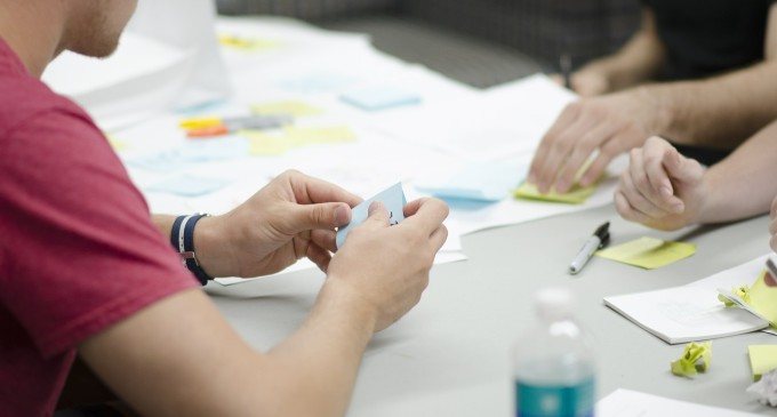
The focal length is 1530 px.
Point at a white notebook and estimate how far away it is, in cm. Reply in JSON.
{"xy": [693, 307], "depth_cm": 131.6}
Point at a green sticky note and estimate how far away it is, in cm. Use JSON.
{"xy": [648, 253], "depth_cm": 143.9}
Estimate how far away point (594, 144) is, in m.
1.618
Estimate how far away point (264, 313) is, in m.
1.355
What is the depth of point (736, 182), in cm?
150.0
